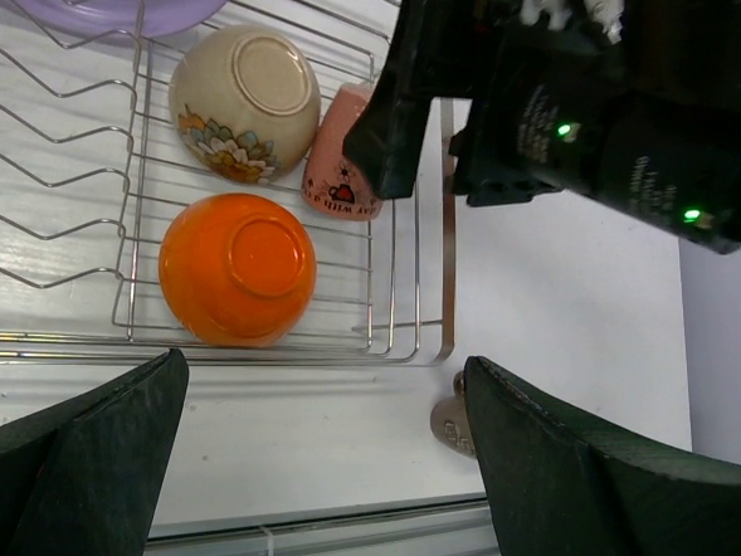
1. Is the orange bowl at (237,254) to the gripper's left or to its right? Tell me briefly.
Left, that's it.
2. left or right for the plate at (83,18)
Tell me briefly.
Left, judging by the image.
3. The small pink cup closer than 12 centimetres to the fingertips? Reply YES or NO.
NO
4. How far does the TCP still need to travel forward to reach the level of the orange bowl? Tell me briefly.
14.4 centimetres along the approach axis.
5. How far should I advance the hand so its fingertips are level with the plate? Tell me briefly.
Approx. 28.6 centimetres.
